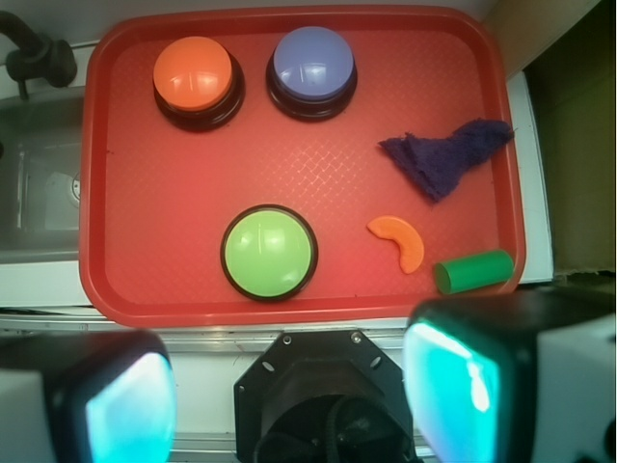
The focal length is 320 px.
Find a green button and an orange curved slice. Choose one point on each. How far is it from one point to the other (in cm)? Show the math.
Green button: at (269, 252), depth ≈ 26.6 cm
Orange curved slice: at (401, 241), depth ≈ 29.1 cm
Difference across the image ≈ 12.0 cm
Depth difference = 29.1 - 26.6 = 2.5 cm
Total distance = √(difference across the image² + depth difference²) = √(12.0² + 2.5²) = 12.3 cm
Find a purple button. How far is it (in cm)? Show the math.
Position in the image: (310, 70)
Opposite edges: (269, 64), (354, 64)
Apparent size = 354 - 269 = 85 px
Physical size ≈ 7.6 cm
Distance from the camera = focal length × physical size / apparent size = 320 × 7.6 / 85 = 28.6 cm
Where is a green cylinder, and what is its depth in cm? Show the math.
Position in the image: (474, 270)
Opposite edges: (435, 281), (513, 262)
Apparent size = √((513 - 435)² + (281 - 262)²) = 80 px
Physical size ≈ 7.2 cm
Distance from the camera = focal length × physical size / apparent size = 320 × 7.2 / 80 = 28.8 cm
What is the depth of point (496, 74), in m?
0.30
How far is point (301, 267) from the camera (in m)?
0.27
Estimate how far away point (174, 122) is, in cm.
29.9
